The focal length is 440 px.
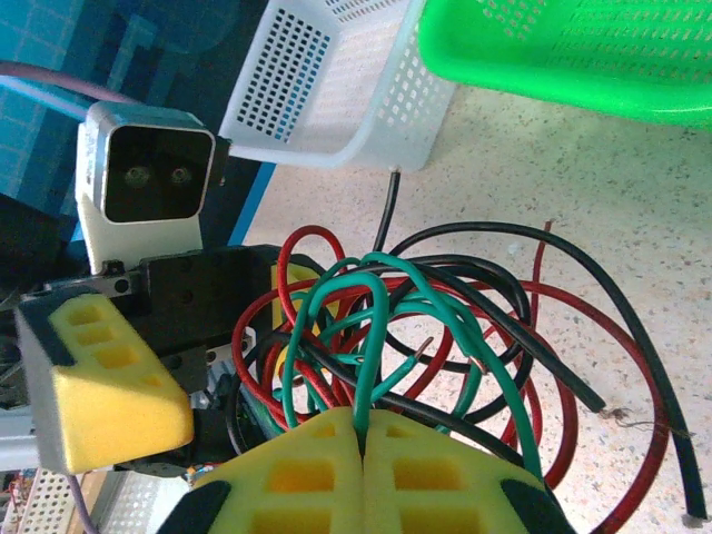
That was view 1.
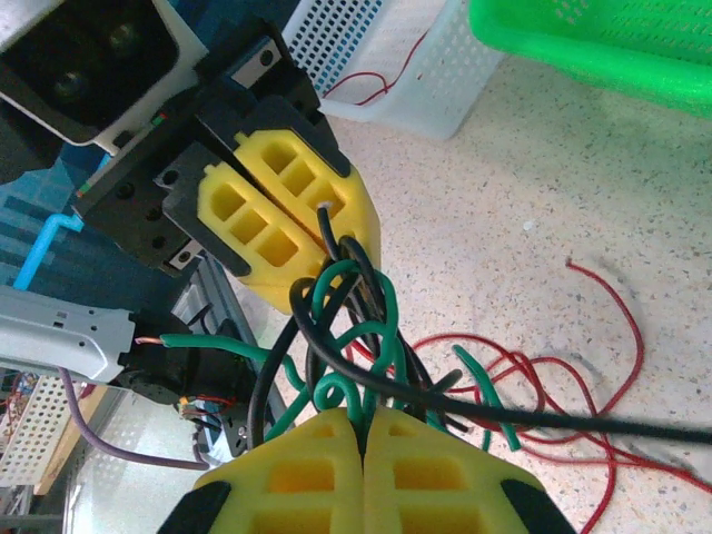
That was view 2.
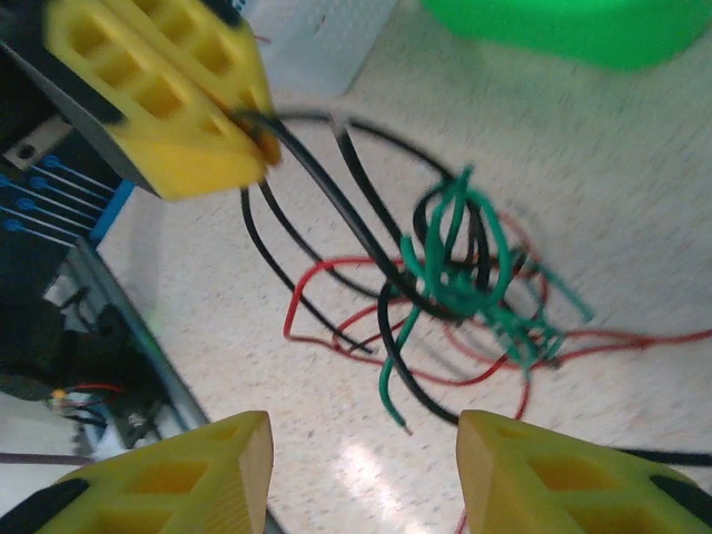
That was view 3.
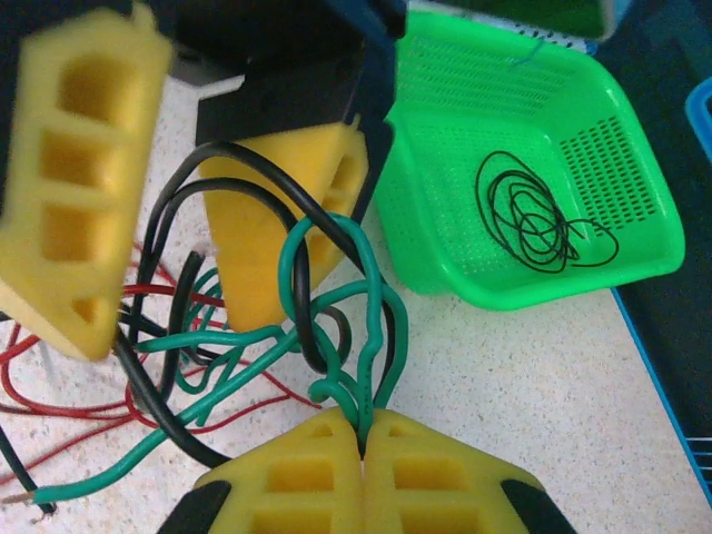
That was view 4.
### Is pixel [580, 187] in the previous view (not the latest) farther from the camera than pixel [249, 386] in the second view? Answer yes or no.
No

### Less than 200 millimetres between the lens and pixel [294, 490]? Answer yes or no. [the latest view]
Yes

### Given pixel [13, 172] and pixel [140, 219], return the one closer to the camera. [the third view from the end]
Pixel [140, 219]

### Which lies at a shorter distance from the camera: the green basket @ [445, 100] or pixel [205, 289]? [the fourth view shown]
Pixel [205, 289]

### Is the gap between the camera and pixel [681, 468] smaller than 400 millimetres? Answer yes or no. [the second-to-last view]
Yes

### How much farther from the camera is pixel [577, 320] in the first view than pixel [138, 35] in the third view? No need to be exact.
160 millimetres

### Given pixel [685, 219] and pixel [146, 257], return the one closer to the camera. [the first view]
Pixel [146, 257]

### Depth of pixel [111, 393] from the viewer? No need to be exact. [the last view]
Around 263 millimetres

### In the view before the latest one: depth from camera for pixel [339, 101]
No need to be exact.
Around 434 millimetres

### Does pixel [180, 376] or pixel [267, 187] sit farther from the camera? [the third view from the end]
Pixel [180, 376]

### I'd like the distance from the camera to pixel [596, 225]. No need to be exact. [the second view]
Around 293 millimetres

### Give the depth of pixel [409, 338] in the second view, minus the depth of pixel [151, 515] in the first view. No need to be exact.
-303 millimetres

